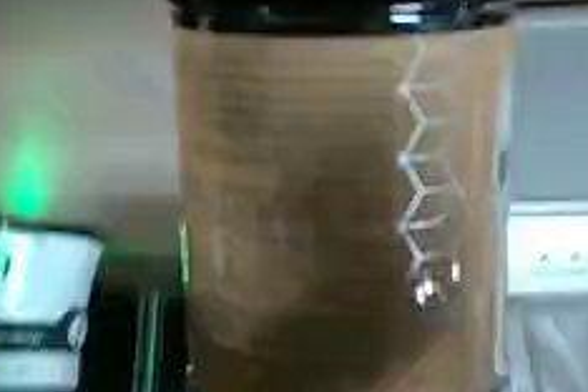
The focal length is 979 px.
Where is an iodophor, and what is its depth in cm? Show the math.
Position in the image: (335, 206)
Edge pixels: (189, 308), (501, 308)
Apparent size = 501 − 189 = 312 px
Real size ≈ 3.8 cm
Depth = focal length × real size ÷ apparent size = 979 × 3.8 ÷ 312 = 11.9 cm
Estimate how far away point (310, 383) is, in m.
0.114
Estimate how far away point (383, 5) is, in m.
0.105
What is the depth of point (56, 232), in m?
1.159
